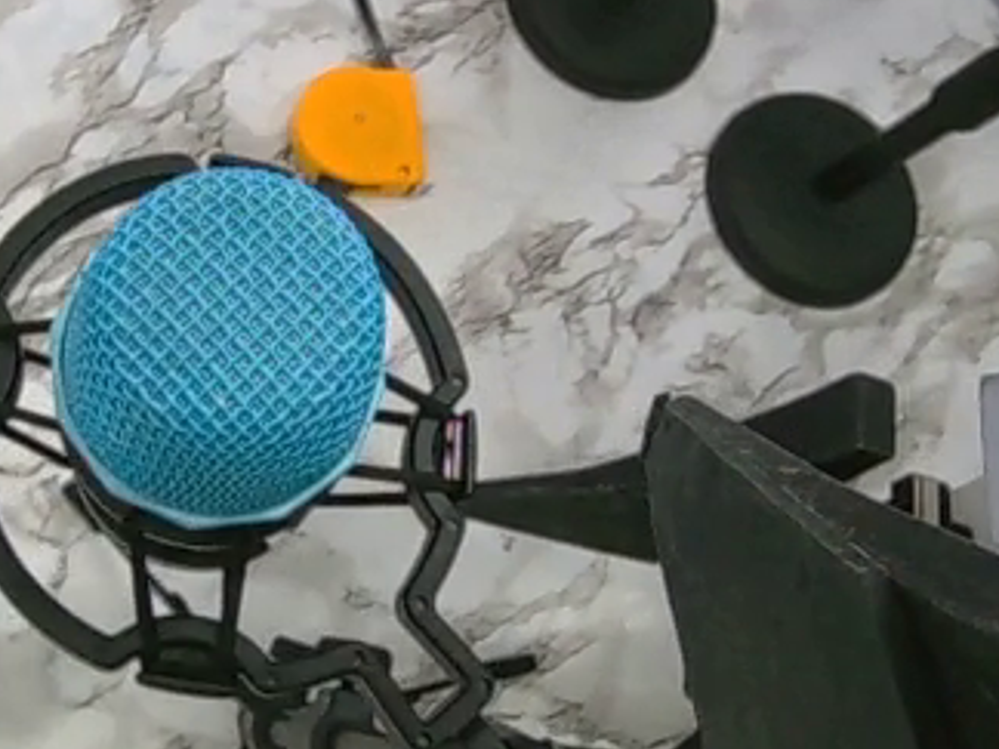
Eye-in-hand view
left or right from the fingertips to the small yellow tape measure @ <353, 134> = right
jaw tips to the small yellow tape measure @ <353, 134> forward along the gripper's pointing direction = 30.6cm
